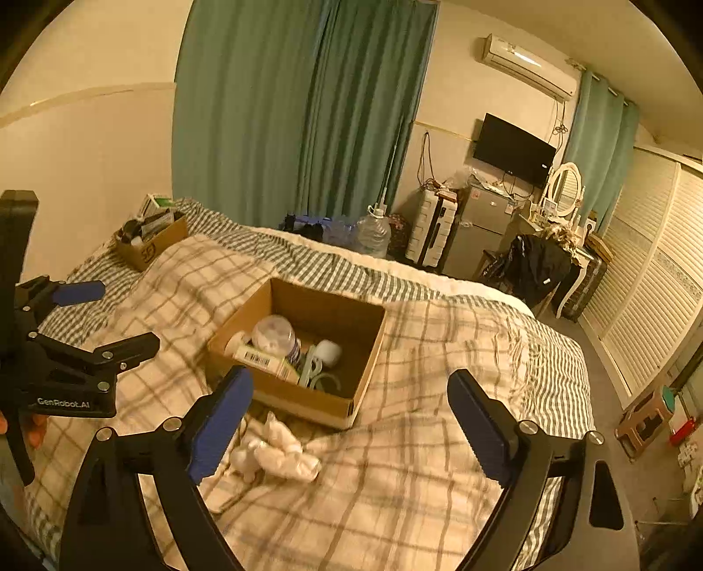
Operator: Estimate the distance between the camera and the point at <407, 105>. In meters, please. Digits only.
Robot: 1.87
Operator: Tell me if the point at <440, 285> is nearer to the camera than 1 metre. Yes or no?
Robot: Yes.
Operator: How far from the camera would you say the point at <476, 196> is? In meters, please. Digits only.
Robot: 1.78
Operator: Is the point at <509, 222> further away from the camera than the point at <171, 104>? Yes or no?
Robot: Yes.
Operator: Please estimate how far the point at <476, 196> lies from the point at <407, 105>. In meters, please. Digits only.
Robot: 0.99
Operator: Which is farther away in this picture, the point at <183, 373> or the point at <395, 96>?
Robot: point at <395, 96>
